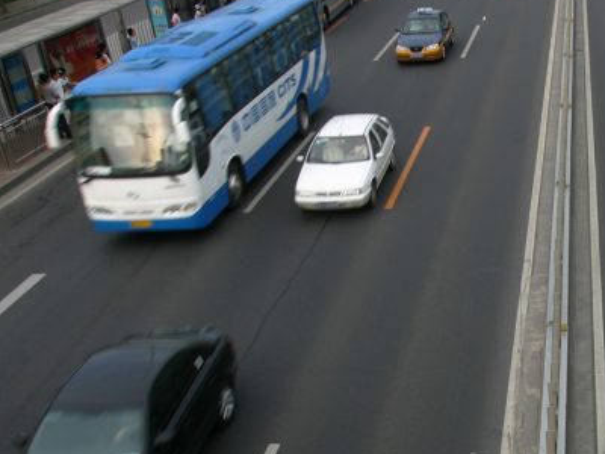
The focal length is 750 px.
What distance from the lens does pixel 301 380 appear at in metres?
10.7

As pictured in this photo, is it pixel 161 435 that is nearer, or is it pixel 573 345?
pixel 161 435

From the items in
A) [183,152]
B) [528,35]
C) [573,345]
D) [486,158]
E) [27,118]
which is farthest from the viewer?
[528,35]

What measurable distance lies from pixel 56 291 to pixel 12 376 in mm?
2649

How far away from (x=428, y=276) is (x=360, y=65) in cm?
1506

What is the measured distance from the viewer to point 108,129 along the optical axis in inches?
569

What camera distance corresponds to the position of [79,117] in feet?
47.6

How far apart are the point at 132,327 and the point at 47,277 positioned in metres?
3.07

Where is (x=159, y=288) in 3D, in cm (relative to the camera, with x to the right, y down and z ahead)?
(-259, 110, 1363)

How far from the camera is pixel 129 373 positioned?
8.75 m

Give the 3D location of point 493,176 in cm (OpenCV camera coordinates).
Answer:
(424, -113, 1665)

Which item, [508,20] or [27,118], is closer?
[27,118]

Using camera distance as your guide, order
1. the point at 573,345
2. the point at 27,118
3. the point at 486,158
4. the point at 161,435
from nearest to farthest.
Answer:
the point at 161,435, the point at 573,345, the point at 486,158, the point at 27,118

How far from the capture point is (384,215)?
1540 centimetres

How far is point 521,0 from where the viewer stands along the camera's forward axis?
1330 inches

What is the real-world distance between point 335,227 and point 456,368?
205 inches

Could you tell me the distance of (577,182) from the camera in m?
16.1

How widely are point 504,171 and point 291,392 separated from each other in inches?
342

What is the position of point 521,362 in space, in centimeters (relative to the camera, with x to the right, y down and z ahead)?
(303, 187, 1051)

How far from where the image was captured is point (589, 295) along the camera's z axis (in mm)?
11961

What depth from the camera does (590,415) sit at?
9.42 m

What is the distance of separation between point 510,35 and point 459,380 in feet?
69.4

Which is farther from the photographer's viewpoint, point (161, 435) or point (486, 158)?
point (486, 158)
